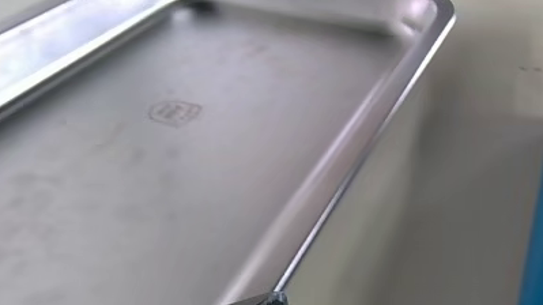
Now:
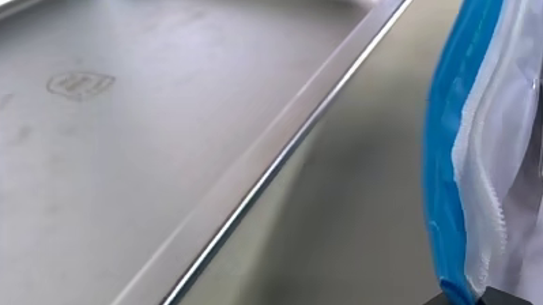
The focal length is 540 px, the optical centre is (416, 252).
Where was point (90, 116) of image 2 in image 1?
[186, 140]
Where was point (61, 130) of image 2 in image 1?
[166, 152]
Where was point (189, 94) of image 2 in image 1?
[262, 120]
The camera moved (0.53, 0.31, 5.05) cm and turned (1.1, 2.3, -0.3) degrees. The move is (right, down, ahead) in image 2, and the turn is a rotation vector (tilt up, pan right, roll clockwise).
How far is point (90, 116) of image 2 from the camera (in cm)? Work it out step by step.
Match in image 1: (186, 140)
Lens distortion: too large to triangulate
Depth ≈ 21.2 cm
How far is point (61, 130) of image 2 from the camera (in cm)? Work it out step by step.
Match in image 1: (166, 152)
Lens distortion: too large to triangulate
Depth ≈ 20.4 cm
